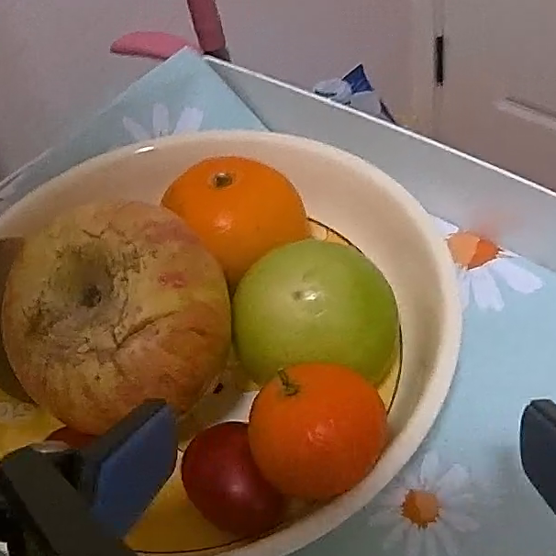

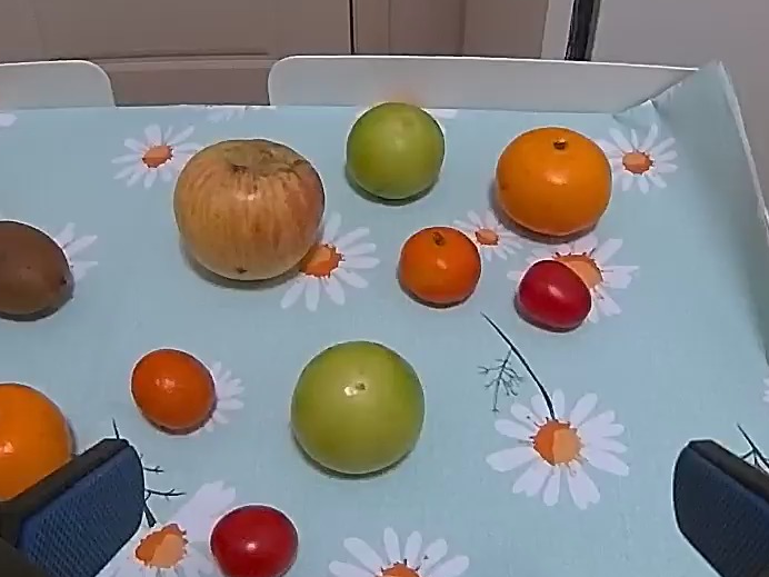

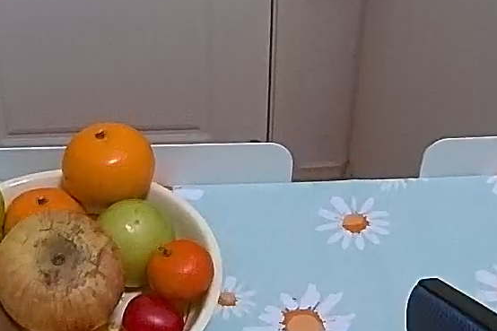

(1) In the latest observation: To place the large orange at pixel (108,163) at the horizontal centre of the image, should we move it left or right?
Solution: right
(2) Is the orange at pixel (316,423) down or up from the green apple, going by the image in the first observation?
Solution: down
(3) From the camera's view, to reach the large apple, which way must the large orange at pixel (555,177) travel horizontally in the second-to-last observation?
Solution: left
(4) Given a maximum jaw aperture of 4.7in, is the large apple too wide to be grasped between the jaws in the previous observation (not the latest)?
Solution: nope
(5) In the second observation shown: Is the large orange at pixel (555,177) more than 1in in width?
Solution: yep
